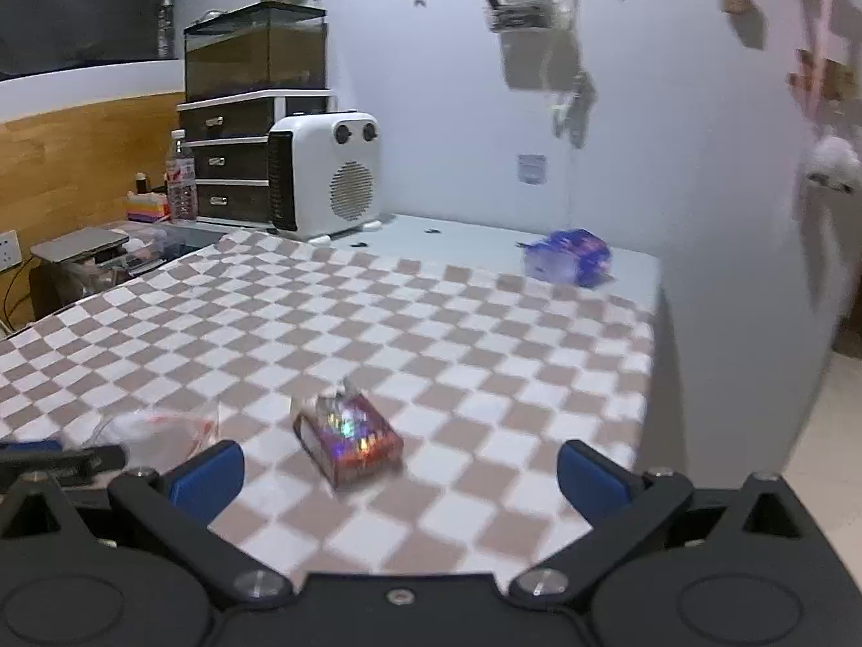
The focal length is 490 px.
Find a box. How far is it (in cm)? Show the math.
Location: (349, 436)
Opposite edges: (304, 451), (384, 418)
Apparent span = √((384 − 304)² + (451 − 418)²) = 87 px
True span ≈ 6.3 cm
Depth = focal length × true span / apparent span = 490 × 6.3 / 87 = 35.5 cm
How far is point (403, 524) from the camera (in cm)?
28.4
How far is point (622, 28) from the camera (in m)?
0.672
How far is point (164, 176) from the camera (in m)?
1.243
